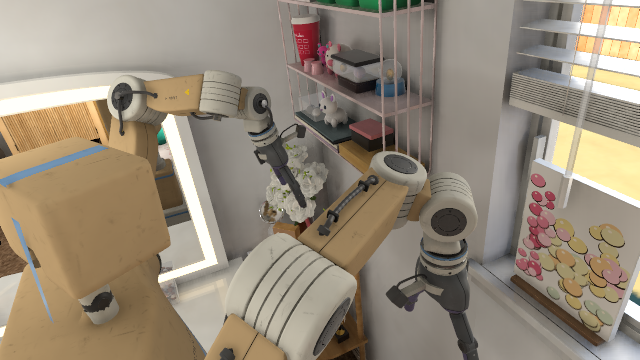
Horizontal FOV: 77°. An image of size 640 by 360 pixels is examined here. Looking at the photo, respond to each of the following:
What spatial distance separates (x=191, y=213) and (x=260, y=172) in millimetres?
318

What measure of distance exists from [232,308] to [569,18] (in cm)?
72.1

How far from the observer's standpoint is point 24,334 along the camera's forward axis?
21.18 inches

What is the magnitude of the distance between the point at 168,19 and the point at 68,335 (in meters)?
1.046

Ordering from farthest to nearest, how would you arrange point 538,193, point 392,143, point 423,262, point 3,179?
point 392,143 → point 538,193 → point 423,262 → point 3,179

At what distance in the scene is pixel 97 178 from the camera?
16.67 inches

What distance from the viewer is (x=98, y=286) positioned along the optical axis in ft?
1.462

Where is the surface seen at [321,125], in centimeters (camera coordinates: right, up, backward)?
(0.5, 17.8, -132.5)

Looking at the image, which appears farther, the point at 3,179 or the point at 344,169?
the point at 344,169

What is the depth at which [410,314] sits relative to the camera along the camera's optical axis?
1400 mm

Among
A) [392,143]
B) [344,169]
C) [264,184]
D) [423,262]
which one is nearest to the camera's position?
[423,262]

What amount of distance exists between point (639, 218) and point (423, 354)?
0.959 meters

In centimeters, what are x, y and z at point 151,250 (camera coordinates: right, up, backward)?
(-20.4, -8.5, -49.0)

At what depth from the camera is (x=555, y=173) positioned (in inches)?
28.86

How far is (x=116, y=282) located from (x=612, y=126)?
77.1cm

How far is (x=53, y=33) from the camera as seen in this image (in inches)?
46.21

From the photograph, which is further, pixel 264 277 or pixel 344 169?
pixel 344 169

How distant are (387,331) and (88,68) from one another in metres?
1.435

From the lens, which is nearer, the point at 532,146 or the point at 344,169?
the point at 532,146

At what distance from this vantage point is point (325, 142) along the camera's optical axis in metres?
1.269

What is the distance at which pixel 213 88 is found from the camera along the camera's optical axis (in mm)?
716

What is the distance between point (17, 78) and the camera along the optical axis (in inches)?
46.56

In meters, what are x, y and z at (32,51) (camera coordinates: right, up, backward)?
(-0.832, 0.372, -1.171)
